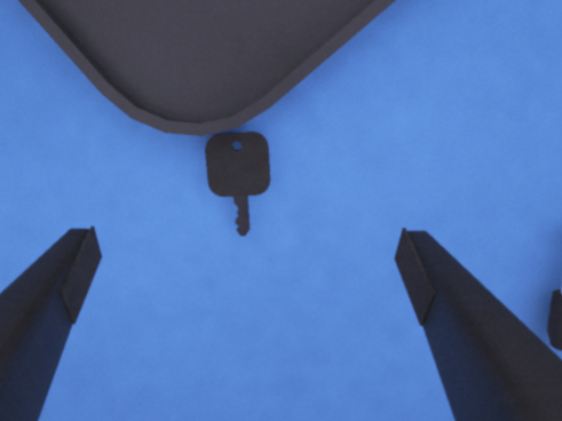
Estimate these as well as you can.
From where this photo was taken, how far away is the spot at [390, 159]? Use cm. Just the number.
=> 18.9
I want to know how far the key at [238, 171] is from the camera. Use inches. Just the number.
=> 7.3
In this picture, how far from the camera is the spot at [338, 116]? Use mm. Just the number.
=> 183
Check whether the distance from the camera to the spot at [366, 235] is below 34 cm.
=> Yes.
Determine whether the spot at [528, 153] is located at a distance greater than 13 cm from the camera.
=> Yes.
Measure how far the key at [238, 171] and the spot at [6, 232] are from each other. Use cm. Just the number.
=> 11.1
